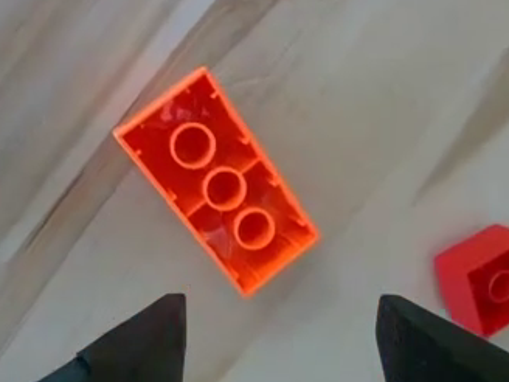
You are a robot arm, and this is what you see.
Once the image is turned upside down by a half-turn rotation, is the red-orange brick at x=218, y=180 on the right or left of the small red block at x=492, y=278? right
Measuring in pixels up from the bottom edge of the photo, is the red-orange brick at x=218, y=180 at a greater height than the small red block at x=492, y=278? yes
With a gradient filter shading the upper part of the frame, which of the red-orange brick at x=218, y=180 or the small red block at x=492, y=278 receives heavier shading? the red-orange brick
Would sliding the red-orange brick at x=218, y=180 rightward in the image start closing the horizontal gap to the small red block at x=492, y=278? yes
